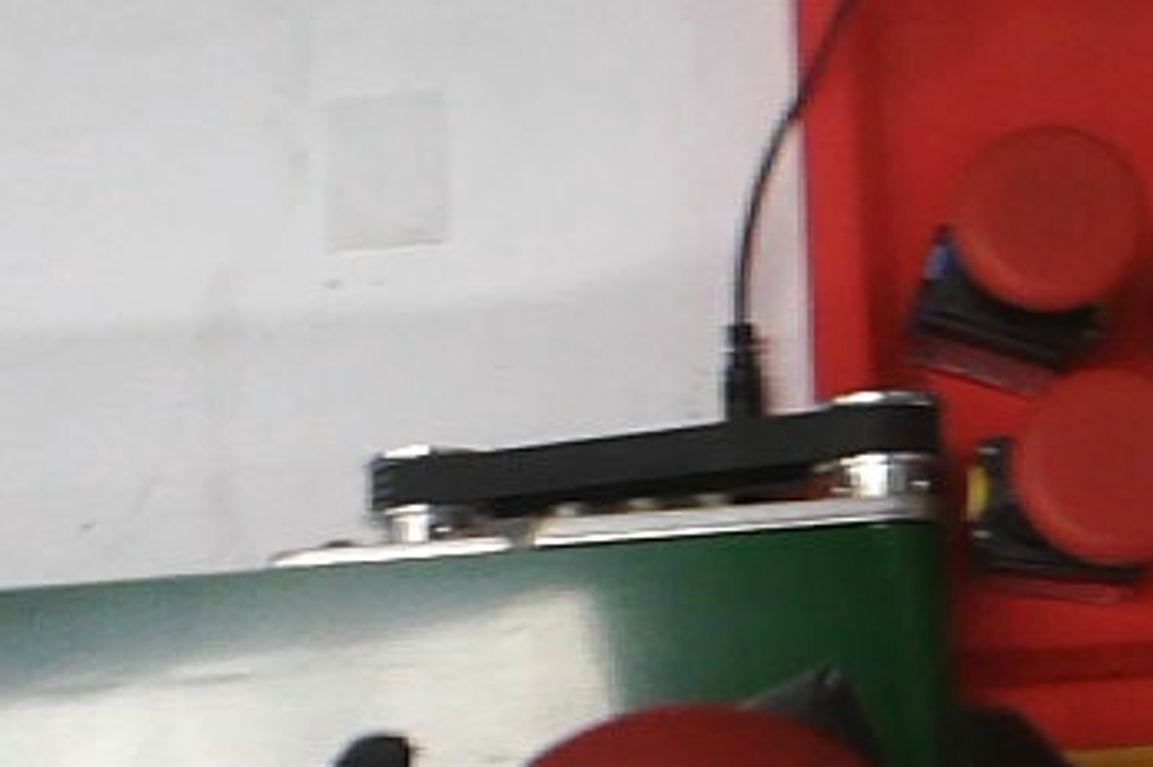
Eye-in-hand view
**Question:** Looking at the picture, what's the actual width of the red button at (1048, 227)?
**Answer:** 3.5 centimeters

